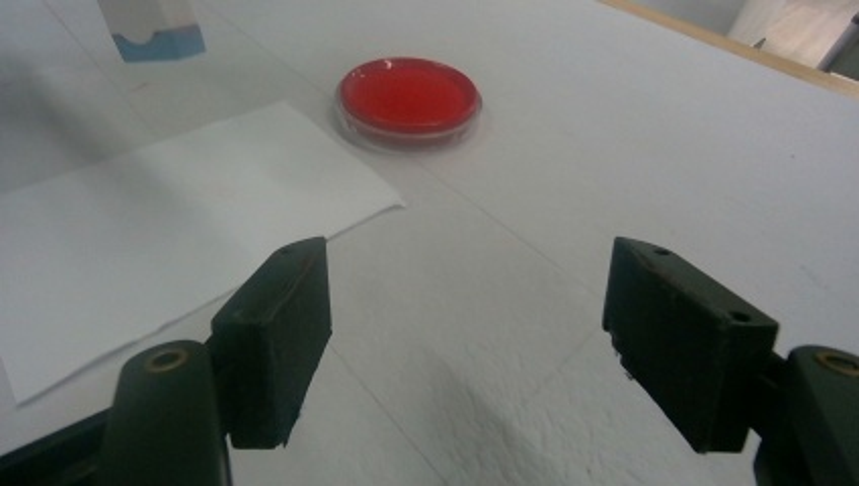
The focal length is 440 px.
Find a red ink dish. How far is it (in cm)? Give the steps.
Pixel: (406, 98)
Endpoints: (337, 96), (478, 110)
Size in the image = √((478 − 337)² + (110 − 96)²) = 142 px
Physical size ≈ 7.5 cm
Distance = focal length × physical size ÷ size in the image = 440 × 7.5 ÷ 142 = 23.2 cm
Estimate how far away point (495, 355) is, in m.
0.15
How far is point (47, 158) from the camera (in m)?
0.20
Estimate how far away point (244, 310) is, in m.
0.07
